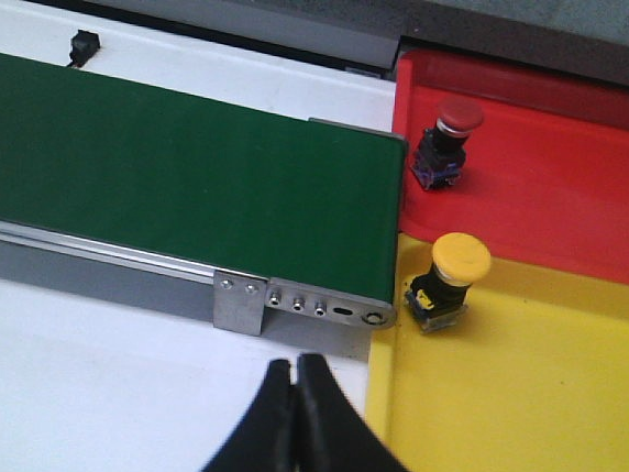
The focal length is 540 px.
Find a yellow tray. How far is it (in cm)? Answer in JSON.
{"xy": [528, 440], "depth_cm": 35.5}
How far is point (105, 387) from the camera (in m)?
0.346
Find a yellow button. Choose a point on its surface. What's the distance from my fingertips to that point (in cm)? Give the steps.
Where the fingertips would meet: at (307, 400), depth ≈ 11.7 cm
Yellow button: at (453, 274), depth ≈ 33.9 cm
Forward = object depth - fingertip depth = 33.9 - 11.7 = 22.2 cm
Right of the fingertips ≈ 9.7 cm
Down from the fingertips ≈ -1.7 cm
Straight-line distance = √(forward² + right² + down²) = √(22.2² + 9.7² + (-1.7)²) = 24.3 cm
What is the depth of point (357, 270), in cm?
33.8
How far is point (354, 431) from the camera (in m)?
0.082
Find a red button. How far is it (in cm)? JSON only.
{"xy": [451, 129], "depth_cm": 43.1}
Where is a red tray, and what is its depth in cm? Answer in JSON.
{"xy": [561, 176], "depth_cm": 51.1}
